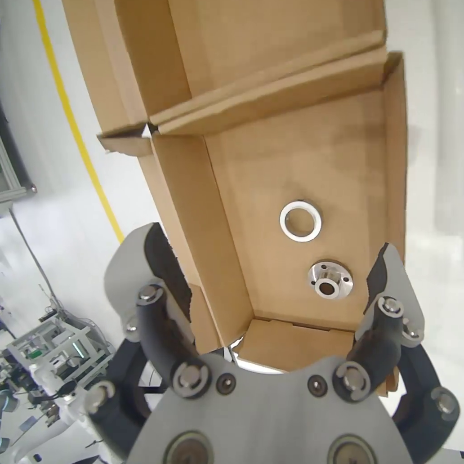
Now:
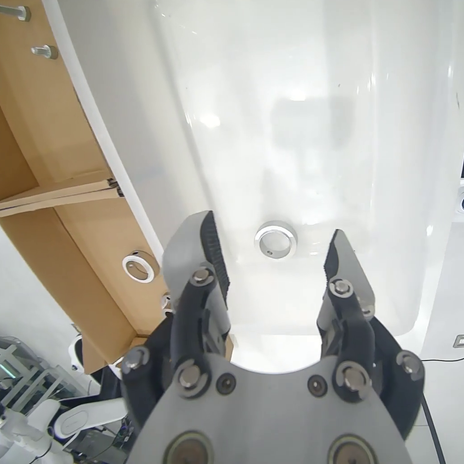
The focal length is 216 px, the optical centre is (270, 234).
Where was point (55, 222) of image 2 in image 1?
[205, 161]
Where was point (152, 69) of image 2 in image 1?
out of view
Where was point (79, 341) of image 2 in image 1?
hidden
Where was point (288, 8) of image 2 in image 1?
out of view
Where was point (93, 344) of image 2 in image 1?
[213, 317]
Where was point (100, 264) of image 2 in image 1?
[240, 219]
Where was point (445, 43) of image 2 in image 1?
out of view
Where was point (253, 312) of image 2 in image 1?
[447, 296]
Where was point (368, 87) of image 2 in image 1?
out of view
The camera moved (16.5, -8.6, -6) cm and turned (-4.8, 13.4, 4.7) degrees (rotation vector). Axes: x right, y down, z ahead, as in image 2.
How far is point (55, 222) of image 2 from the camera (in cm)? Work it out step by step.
Match in image 1: (205, 161)
Lens distortion: too large to triangulate
Depth by eye ≈ 29.6 cm
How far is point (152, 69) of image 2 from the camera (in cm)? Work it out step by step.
Match in image 1: out of view, so can't triangulate
Depth by eye ≈ 18.6 cm
